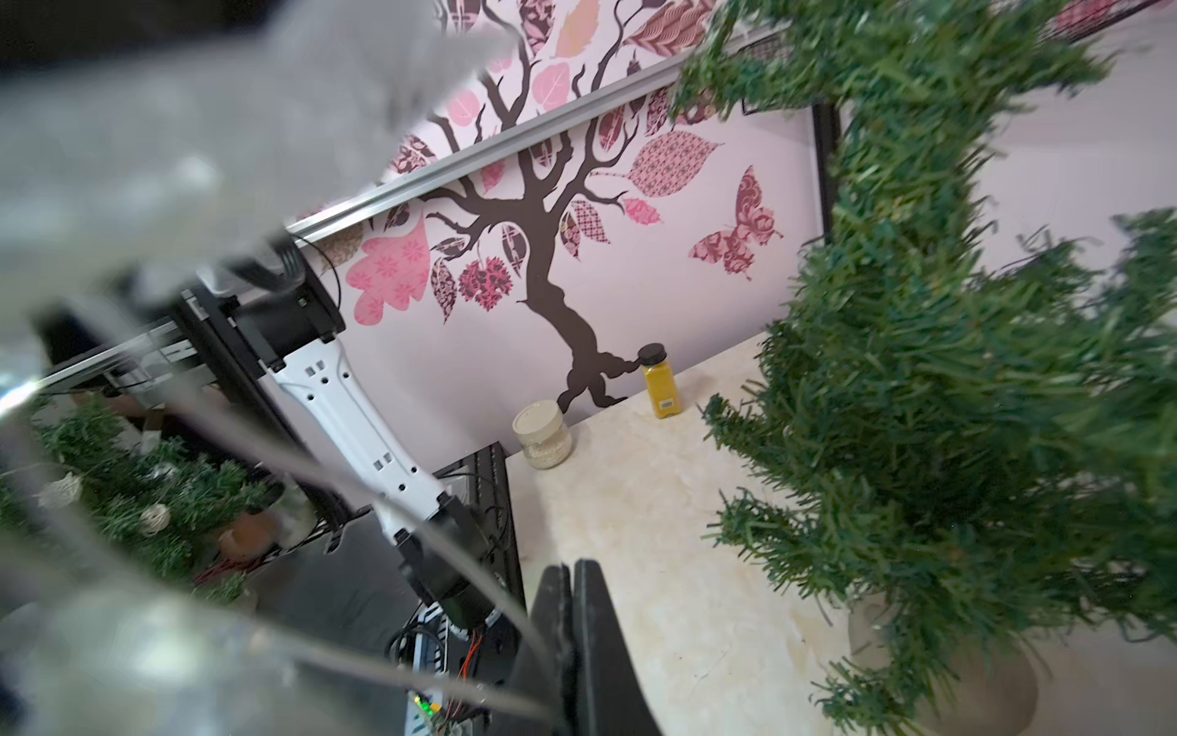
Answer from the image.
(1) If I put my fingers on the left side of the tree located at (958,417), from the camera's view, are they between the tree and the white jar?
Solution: yes
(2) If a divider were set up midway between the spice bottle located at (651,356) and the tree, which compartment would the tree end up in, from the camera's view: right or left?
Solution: right
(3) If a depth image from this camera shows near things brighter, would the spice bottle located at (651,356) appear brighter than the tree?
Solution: no
